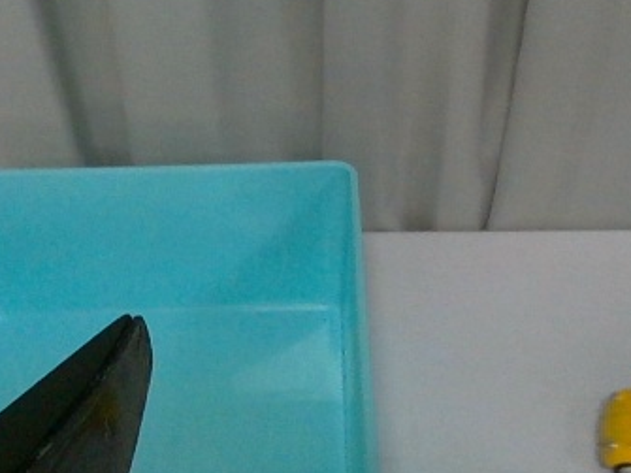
distance pixel (36, 179) and pixel (341, 212)
Measure in inches.
Answer:
approx. 6.7 inches
distance pixel (112, 336) and pixel (134, 374)
Measure in inches.
Answer:
approx. 0.3 inches
distance pixel (588, 336) and pixel (364, 423)
Measure in inches.
Answer:
approx. 9.2 inches
Which object, pixel (364, 423) or pixel (592, 242), has more distance to the camera?
Answer:
pixel (592, 242)
In this picture, how far from the camera is pixel (36, 179)? Measure in inches.
Answer:
approx. 16.9 inches
